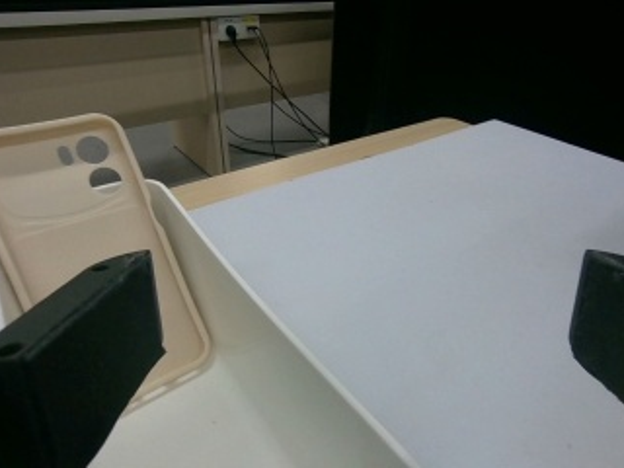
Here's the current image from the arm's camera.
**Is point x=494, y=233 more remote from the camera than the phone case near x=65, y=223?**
Yes

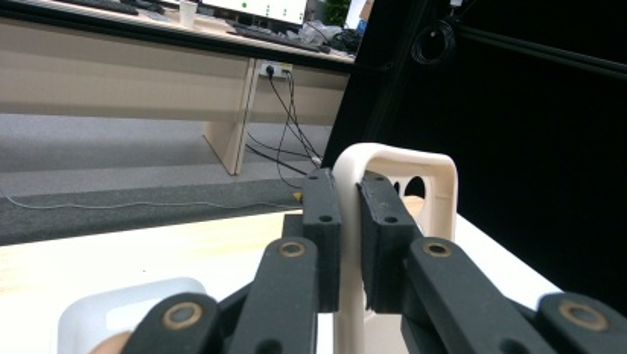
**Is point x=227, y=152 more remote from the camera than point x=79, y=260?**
Yes

